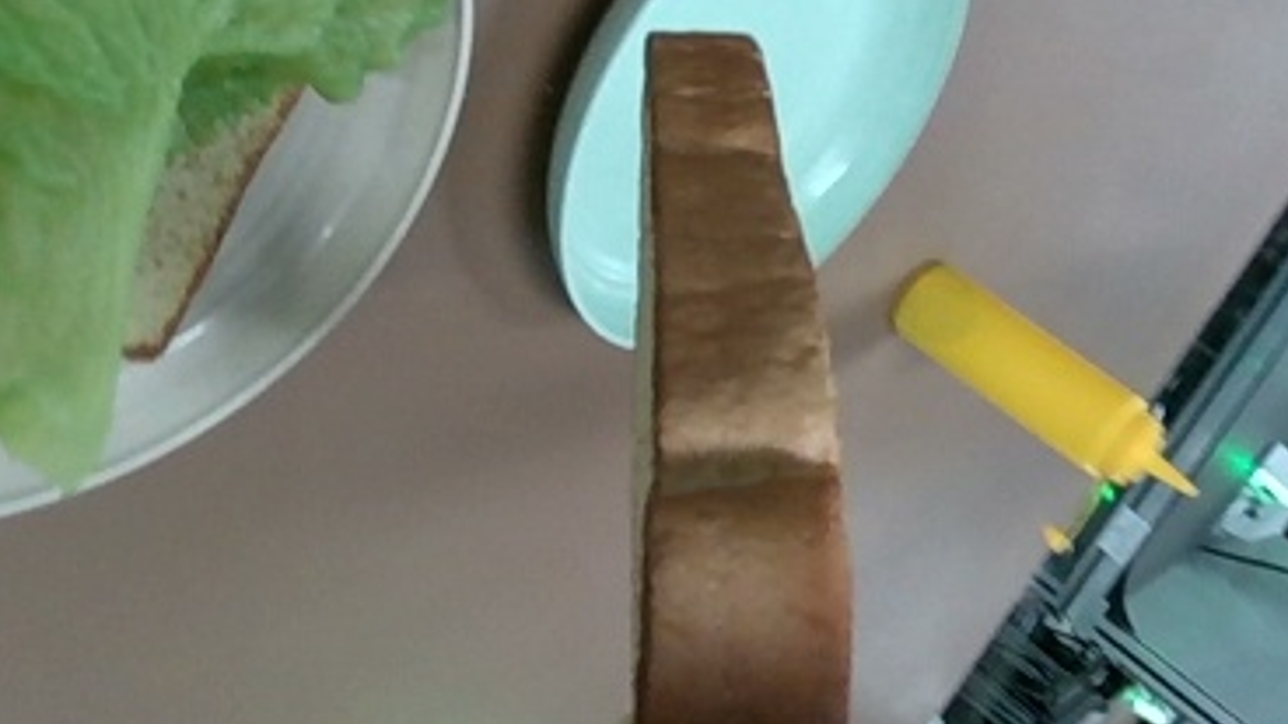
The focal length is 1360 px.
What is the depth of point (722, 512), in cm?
10.5
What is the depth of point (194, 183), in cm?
31.9
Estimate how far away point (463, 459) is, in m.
0.505
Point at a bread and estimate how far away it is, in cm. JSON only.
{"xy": [747, 564], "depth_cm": 10.4}
